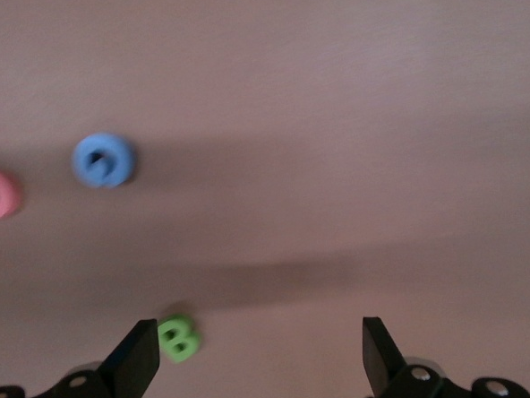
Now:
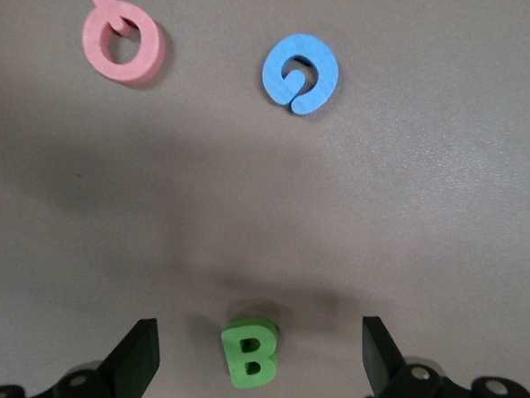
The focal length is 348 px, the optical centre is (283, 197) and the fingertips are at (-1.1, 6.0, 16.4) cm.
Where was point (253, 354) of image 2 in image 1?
[177, 339]
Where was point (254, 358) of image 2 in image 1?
[179, 340]
